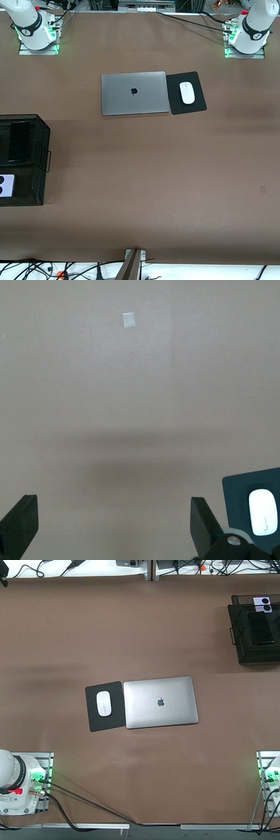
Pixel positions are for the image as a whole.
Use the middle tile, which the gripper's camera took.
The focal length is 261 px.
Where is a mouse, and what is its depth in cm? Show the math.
Position in the image: (263, 512)
Edges: (261, 489), (265, 534)
Apparent span = sqrt((265 - 261)**2 + (534 - 489)**2) = 45 px
True span ~ 10.2 cm
Depth = focal length * true span / apparent span = 261 * 10.2 / 45 = 59.2 cm
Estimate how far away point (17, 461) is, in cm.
60.3
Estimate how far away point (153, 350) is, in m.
0.56
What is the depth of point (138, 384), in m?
0.57
